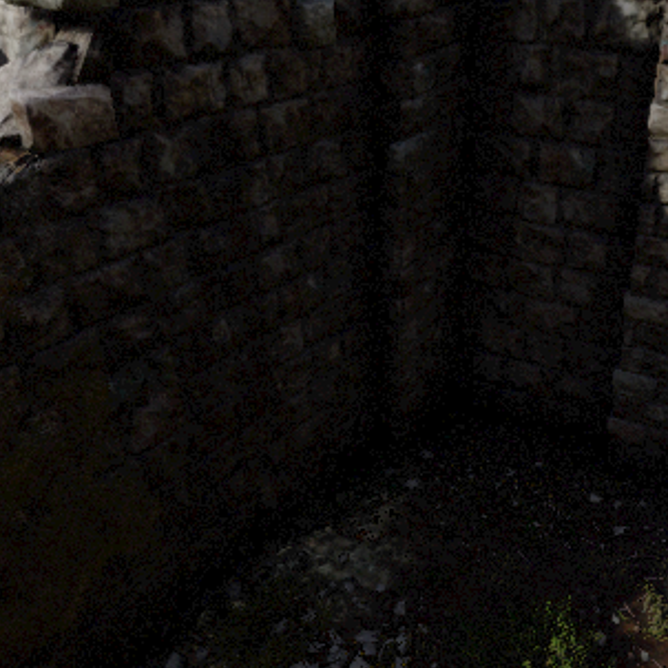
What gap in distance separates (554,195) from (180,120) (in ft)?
13.6

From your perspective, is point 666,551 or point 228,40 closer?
point 228,40

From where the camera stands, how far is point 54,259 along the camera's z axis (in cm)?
483

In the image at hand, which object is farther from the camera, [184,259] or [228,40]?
[184,259]

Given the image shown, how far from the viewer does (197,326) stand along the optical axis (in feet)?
19.6

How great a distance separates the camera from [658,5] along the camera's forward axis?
5.97 m

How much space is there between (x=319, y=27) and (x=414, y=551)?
5.18m

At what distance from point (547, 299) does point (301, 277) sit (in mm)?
3113

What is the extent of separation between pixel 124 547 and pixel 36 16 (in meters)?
4.05

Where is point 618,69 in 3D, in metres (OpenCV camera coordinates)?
(2.75, -2.56, 6.42)

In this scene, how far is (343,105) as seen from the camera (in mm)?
6287

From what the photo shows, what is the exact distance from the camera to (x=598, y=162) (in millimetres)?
6966

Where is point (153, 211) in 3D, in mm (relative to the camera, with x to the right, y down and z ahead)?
(-1287, -920, 5271)

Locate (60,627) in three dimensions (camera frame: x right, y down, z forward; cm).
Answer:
(-204, 220, 581)

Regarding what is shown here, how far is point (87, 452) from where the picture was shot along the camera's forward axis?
18.1 feet

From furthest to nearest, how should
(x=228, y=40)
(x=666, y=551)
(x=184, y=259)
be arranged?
1. (x=666, y=551)
2. (x=184, y=259)
3. (x=228, y=40)

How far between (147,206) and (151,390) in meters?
1.50

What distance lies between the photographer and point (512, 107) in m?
7.11

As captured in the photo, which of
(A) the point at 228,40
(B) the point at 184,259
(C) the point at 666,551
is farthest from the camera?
(C) the point at 666,551

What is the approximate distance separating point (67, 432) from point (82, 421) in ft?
0.41

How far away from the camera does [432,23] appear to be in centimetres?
632

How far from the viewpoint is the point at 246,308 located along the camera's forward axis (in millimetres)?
6335
